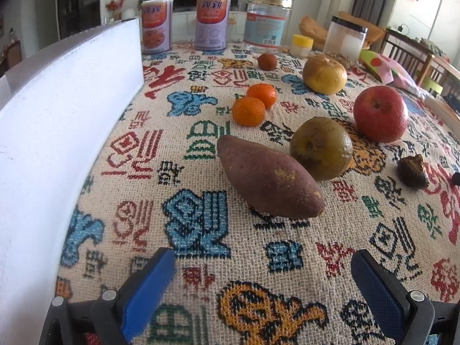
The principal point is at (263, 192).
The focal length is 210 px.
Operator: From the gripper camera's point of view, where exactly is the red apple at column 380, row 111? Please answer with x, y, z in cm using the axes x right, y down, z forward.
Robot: (12.5, -8.2, 18.8)
